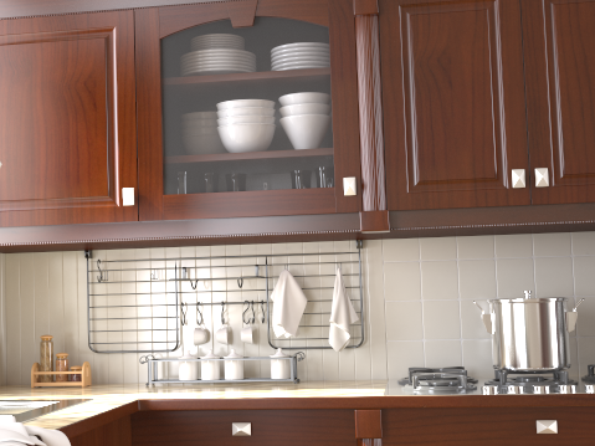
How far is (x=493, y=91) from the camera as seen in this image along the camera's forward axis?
3.09 meters

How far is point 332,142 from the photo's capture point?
3129 mm

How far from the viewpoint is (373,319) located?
3538 millimetres

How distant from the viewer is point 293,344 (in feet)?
11.7

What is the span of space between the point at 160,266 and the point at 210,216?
541mm

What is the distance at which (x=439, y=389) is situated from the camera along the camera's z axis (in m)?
3.00

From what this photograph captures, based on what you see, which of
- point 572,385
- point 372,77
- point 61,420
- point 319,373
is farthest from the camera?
point 319,373

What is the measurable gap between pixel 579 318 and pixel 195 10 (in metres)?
1.51

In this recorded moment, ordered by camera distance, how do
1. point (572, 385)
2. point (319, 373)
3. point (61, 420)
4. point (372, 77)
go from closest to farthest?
point (61, 420), point (572, 385), point (372, 77), point (319, 373)

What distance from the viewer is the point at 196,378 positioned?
3.48 meters

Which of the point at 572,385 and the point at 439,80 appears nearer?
the point at 572,385

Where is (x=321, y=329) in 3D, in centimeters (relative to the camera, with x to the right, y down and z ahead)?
(7, 34, 355)

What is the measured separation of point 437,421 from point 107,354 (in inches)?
48.0

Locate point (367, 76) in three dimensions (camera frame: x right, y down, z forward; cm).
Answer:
(19, -41, 310)

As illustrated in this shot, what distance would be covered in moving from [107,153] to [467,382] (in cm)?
125

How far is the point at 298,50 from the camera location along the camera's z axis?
3156 mm

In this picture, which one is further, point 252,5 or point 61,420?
point 252,5

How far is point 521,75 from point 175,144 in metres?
0.99

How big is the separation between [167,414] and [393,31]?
1.24 m

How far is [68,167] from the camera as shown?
3.20 metres

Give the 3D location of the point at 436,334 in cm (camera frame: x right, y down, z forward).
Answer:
(44, 35, 351)

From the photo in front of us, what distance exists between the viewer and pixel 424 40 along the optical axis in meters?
3.12

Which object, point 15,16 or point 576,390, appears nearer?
point 576,390
